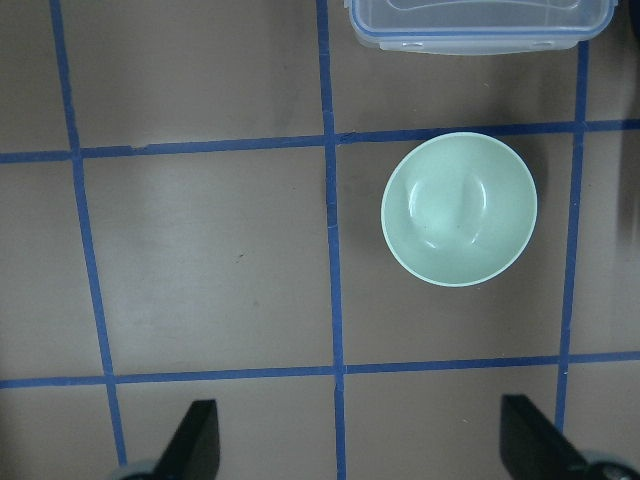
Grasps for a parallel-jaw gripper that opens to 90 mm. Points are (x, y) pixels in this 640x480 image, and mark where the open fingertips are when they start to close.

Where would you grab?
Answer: [[450, 204], [493, 130]]

